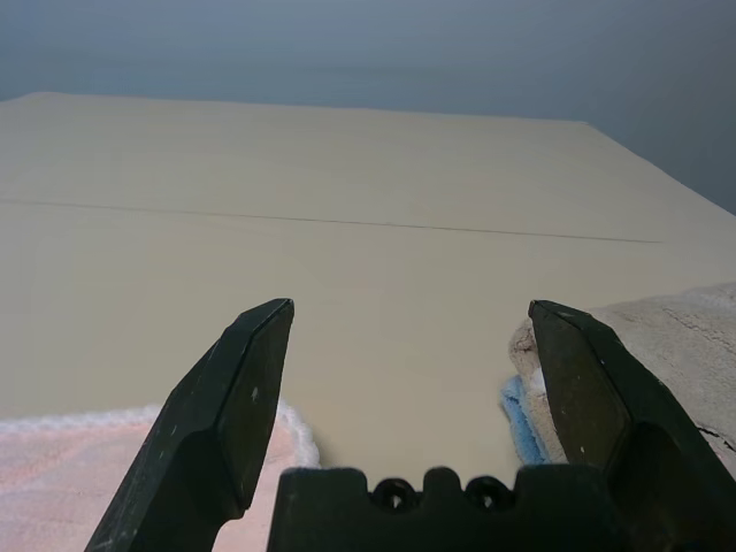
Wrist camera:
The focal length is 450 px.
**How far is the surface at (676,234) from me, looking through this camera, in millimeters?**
About 477 mm.

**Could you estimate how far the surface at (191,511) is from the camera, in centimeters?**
About 7.5 cm.

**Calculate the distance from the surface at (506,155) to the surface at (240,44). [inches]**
About 24.4 in.

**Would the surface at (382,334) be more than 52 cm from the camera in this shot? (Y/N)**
N.

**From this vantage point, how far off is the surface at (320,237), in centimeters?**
About 42.5 cm.

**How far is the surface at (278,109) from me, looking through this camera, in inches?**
About 37.6 in.

